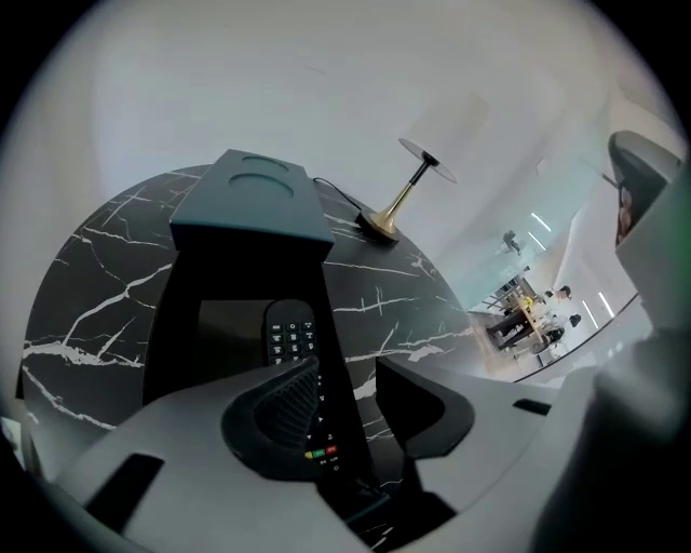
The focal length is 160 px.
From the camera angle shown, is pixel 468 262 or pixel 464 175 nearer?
pixel 464 175

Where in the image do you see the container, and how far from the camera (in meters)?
[253,196], 0.156 meters

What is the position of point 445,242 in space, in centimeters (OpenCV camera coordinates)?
(53.7, -18.7, 78.8)

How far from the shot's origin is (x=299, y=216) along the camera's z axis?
0.17m

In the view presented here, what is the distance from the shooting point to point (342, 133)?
377 millimetres

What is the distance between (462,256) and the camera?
888mm

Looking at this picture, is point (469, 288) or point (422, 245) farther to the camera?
point (469, 288)

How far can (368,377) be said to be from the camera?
0.16 m

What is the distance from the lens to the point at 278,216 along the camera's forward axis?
15.1 centimetres

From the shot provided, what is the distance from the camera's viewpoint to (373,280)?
0.28 meters

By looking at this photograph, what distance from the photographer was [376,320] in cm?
22.2

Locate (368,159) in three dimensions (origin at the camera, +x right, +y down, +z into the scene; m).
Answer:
(0.073, -0.373, 0.447)

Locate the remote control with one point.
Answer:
(288, 331)

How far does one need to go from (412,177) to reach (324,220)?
0.929 ft

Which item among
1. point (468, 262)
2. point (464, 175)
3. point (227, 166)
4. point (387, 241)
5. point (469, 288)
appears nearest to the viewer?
point (227, 166)

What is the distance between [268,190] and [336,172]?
1.235ft

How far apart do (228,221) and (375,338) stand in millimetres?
204

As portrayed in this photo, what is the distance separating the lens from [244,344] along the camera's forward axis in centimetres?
13.3

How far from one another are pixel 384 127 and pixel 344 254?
16.71 inches
